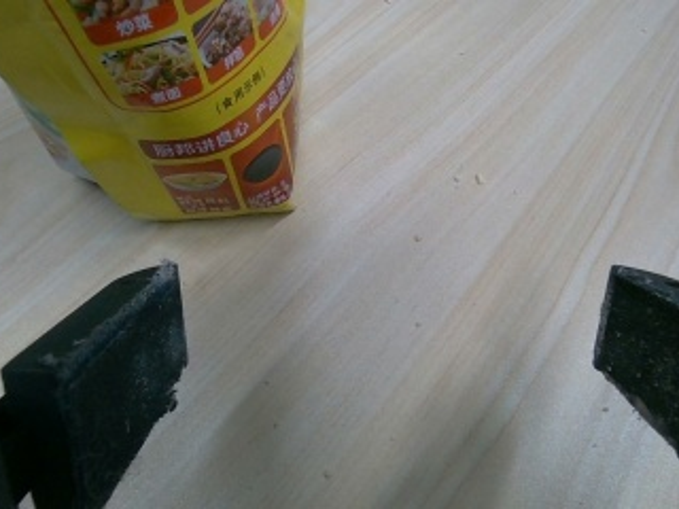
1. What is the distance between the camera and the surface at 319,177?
6.3 inches
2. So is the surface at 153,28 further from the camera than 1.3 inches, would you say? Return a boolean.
true
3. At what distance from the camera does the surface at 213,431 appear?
4.6 inches
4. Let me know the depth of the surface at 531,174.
6.3 inches
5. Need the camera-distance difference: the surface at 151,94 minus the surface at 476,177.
-2.8 inches
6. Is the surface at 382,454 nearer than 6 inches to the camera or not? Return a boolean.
true
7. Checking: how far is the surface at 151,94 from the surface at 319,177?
3.0 inches
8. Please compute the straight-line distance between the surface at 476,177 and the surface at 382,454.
3.8 inches
